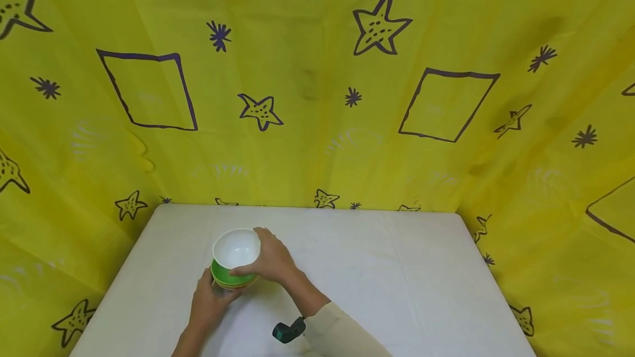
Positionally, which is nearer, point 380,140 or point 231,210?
point 380,140

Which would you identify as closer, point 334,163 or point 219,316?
point 219,316

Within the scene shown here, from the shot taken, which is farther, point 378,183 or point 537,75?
point 378,183

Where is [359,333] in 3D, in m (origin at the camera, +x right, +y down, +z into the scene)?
(0.068, 0.279, 0.423)

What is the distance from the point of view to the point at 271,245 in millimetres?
554

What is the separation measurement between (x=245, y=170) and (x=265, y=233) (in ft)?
0.737

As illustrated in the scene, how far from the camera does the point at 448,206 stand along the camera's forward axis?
0.854 meters

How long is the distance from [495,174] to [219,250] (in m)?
0.789

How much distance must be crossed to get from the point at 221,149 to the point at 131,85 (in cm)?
22.8

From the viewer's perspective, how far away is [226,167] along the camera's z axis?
2.334ft

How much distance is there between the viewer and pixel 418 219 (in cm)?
85.8

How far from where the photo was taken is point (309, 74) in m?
0.505

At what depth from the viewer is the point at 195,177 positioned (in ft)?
2.402

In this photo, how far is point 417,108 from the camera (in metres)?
0.582

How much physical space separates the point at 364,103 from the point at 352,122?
0.193ft

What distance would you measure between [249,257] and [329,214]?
31.7 cm

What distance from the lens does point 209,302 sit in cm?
54.5

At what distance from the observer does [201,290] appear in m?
0.582

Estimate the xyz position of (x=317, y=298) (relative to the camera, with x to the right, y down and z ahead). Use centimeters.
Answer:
(-0.1, 24.0, 47.0)

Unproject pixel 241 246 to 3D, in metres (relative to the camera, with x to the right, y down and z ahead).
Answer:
(-0.175, 0.173, 0.604)

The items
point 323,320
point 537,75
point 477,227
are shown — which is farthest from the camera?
point 477,227

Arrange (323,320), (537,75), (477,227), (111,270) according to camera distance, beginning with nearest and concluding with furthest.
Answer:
(323,320), (537,75), (111,270), (477,227)

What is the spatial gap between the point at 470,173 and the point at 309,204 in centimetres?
48.7
